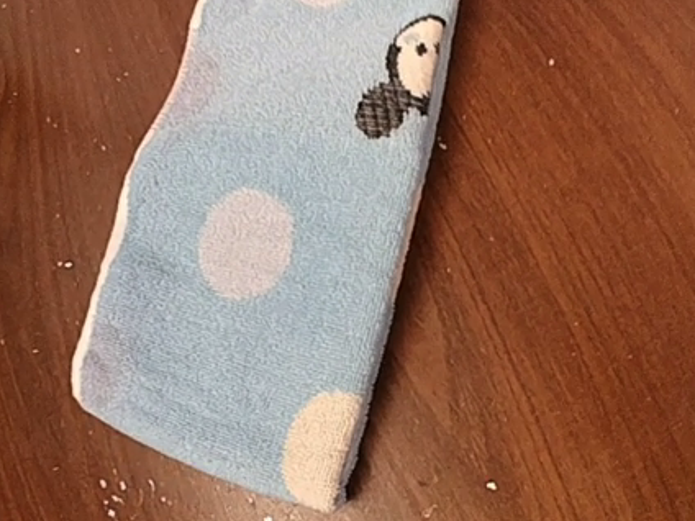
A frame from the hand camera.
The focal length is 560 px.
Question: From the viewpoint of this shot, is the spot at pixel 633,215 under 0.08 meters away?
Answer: no

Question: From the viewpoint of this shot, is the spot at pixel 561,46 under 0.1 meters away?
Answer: no

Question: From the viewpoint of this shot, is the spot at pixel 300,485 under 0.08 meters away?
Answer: no

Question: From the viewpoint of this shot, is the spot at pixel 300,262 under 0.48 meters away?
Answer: yes

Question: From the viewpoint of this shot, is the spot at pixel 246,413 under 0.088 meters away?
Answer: no

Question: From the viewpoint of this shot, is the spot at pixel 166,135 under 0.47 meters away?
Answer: yes

